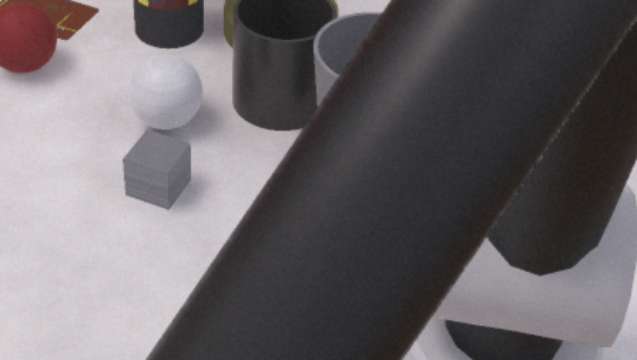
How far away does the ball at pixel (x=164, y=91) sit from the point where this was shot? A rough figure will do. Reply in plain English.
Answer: In camera coordinates, the ball at pixel (x=164, y=91) has a depth of 0.72 m.
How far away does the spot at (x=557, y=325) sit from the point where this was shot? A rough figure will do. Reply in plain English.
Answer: In camera coordinates, the spot at (x=557, y=325) has a depth of 0.53 m.
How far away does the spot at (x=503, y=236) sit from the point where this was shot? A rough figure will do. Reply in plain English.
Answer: In camera coordinates, the spot at (x=503, y=236) has a depth of 0.50 m.
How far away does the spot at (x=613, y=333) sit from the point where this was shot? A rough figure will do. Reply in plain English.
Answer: In camera coordinates, the spot at (x=613, y=333) has a depth of 0.52 m.
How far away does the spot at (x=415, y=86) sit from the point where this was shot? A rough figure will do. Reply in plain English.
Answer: In camera coordinates, the spot at (x=415, y=86) has a depth of 0.29 m.
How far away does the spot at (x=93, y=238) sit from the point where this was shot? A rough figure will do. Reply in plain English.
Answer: In camera coordinates, the spot at (x=93, y=238) has a depth of 0.67 m.
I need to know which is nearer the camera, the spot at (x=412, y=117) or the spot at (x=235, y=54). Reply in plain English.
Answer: Comparing the spot at (x=412, y=117) and the spot at (x=235, y=54), the smaller distance from the camera belongs to the spot at (x=412, y=117).
